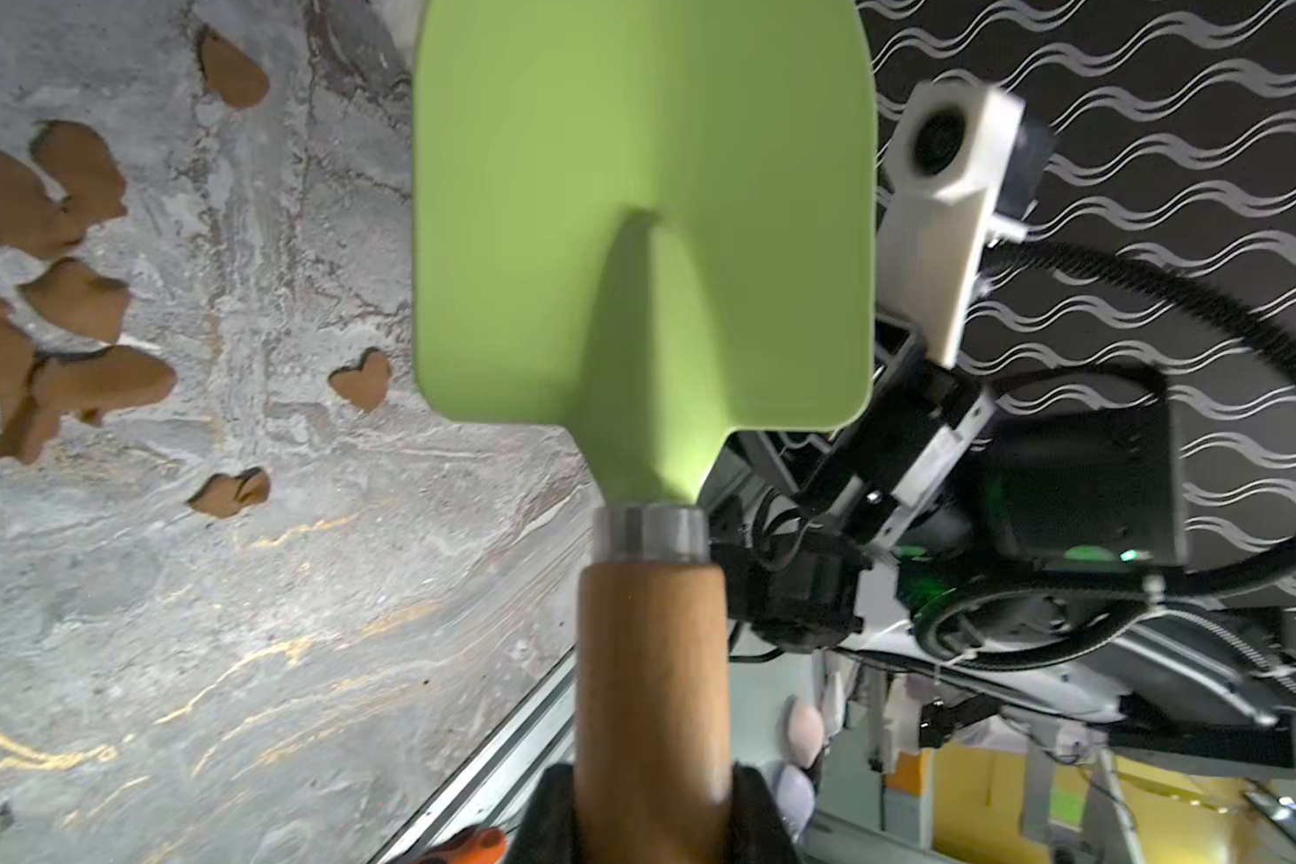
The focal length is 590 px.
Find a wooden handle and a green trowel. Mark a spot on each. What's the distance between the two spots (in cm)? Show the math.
Wooden handle: at (651, 788), depth ≈ 7.5 cm
Green trowel: at (645, 119), depth ≈ 9.6 cm
Offset in the image plane ≈ 9.2 cm
Depth offset = 9.6 - 7.5 = 2.1 cm
Distance = √(offset in the image plane² + depth offset²) = √(9.2² + 2.1²) = 9.4 cm
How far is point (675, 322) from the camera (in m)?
0.10
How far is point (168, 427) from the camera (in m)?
0.21
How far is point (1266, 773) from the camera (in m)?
0.35
